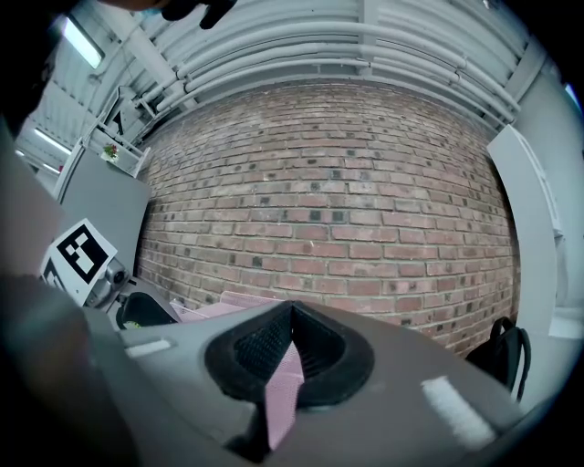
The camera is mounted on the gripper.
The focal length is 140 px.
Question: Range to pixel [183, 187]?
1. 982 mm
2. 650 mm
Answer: 2

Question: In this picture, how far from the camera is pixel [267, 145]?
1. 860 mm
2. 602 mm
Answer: 2

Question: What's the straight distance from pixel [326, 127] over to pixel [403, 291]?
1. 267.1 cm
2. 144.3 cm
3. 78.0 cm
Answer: 3

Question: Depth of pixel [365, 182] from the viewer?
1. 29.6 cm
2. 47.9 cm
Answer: 2

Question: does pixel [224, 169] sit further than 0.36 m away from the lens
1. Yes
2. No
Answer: 1

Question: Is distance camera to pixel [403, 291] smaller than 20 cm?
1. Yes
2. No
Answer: 2

